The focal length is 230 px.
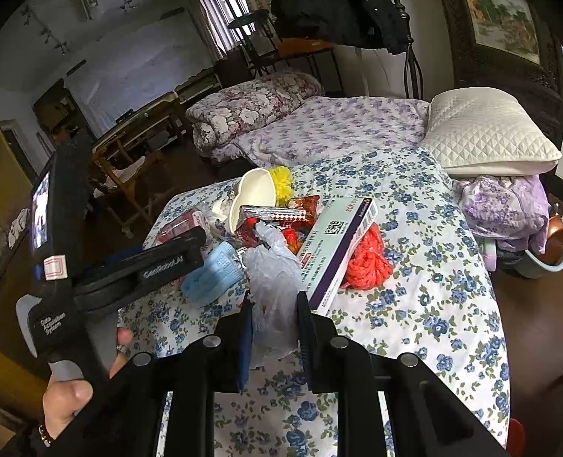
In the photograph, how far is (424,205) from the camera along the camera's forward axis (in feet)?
0.743

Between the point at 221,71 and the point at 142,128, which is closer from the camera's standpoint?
the point at 142,128

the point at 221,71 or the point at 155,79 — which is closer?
the point at 155,79

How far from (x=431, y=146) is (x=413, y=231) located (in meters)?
0.351

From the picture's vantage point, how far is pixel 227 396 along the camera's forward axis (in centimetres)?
15.3

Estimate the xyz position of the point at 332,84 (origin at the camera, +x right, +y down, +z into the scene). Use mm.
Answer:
(403, -1132, 1539)

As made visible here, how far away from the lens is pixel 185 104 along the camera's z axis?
278.4 cm

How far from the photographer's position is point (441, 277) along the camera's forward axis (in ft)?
0.546

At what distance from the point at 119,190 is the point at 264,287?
1.369 metres

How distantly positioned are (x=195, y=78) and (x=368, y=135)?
2.970 metres

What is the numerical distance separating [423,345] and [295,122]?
1185 mm

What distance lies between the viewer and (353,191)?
28.5 cm

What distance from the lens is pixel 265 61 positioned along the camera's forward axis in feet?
5.110

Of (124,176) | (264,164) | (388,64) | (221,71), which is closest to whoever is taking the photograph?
(264,164)

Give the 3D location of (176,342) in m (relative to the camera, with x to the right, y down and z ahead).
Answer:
(-0.111, 0.119, 0.205)

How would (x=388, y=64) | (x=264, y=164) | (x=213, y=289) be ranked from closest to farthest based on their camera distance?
1. (x=213, y=289)
2. (x=264, y=164)
3. (x=388, y=64)

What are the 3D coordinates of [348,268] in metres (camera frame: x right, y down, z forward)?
(0.052, 0.031, 0.173)

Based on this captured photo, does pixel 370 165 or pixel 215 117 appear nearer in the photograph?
pixel 370 165

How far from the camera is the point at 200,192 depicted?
0.413 meters

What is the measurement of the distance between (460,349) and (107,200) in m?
1.726

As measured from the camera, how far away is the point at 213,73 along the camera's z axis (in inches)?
109.06

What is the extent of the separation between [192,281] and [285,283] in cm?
13.8

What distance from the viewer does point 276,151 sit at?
0.838 m
